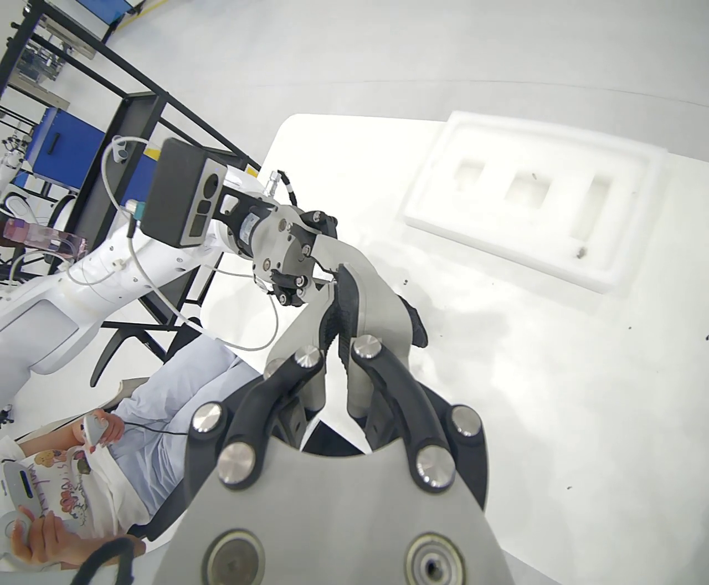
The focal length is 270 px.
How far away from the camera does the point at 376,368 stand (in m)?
0.078

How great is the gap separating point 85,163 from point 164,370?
1570 millimetres

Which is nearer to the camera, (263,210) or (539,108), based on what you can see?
(263,210)

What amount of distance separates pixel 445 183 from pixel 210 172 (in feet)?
1.218

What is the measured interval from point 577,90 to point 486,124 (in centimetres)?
97.6

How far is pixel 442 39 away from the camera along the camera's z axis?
1.226 meters

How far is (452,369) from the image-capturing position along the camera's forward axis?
0.403 m

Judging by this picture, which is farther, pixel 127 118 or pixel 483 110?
pixel 483 110

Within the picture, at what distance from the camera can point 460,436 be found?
6.6 centimetres

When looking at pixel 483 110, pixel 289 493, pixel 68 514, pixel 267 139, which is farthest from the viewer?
pixel 267 139

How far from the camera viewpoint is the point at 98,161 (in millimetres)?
922

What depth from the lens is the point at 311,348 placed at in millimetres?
87

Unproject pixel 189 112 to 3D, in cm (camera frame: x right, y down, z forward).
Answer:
(-49.7, -56.0, 83.1)

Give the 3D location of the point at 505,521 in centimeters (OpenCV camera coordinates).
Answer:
(22.4, 32.3, 33.1)

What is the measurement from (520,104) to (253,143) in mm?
1524

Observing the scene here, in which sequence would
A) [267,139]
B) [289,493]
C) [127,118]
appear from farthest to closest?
[267,139] → [127,118] → [289,493]

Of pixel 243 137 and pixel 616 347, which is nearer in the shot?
pixel 616 347

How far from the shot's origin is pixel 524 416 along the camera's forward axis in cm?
34.9

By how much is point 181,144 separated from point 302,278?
0.395ft

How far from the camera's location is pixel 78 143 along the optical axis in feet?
4.657

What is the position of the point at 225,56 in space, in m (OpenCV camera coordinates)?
(-1.001, -1.971, 2.164)

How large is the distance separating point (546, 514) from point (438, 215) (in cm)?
44.3

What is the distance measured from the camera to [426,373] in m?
0.419
